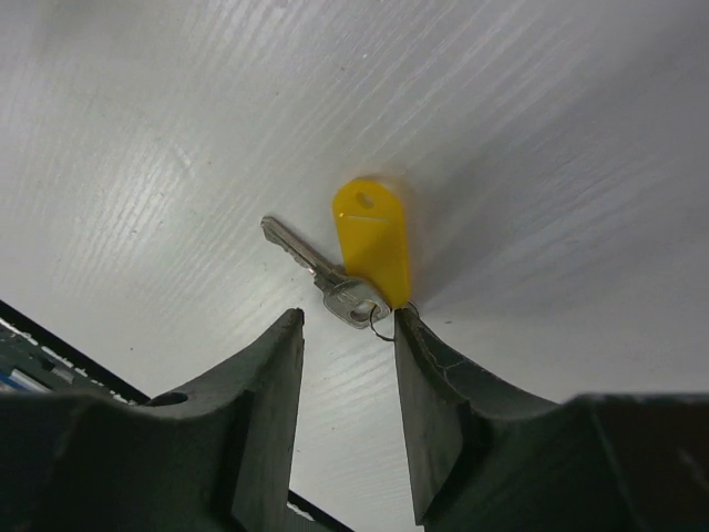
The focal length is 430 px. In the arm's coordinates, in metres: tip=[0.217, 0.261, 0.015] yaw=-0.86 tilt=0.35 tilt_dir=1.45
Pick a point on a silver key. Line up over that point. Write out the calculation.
Silver key: pixel (350, 298)
Where the gripper would land: (350, 311)
Error right in the image ≈ 0.000 m
Error up in the image ≈ 0.006 m
Image right, in the arm's axes = (cos(yaw), sin(yaw)) = (cos(-0.86), sin(-0.86)) = (0.652, -0.758)
Image up, in the arm's axes = (-sin(yaw), cos(yaw)) = (0.758, 0.652)
Move = error right · image right + error up · image up = 0.000 · (0.652, -0.758) + 0.006 · (0.758, 0.652) = (0.005, 0.004) m
New position = tip + move = (0.217, 0.261) + (0.005, 0.004) = (0.222, 0.265) m
Length of the move = √(0.005² + 0.004²) = 0.006 m
Lined up to begin with (within 0.02 m)? 0.006 < 0.02, so yes
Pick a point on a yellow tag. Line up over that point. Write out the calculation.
Yellow tag: pixel (370, 218)
Where the gripper would land: (350, 311)
Error right in the image ≈ 0.006 m
Error up in the image ≈ 0.037 m
Image right, in the arm's axes = (cos(yaw), sin(yaw)) = (cos(-0.86), sin(-0.86)) = (0.652, -0.758)
Image up, in the arm's axes = (-sin(yaw), cos(yaw)) = (0.758, 0.652)
Move = error right · image right + error up · image up = 0.006 · (0.652, -0.758) + 0.037 · (0.758, 0.652) = (0.032, 0.020) m
New position = tip + move = (0.217, 0.261) + (0.032, 0.020) = (0.249, 0.281) m
Length of the move = √(0.032² + 0.020²) = 0.038 m
Lined up to begin with (within 0.02 m)? 0.038 ≥ 0.02, so no
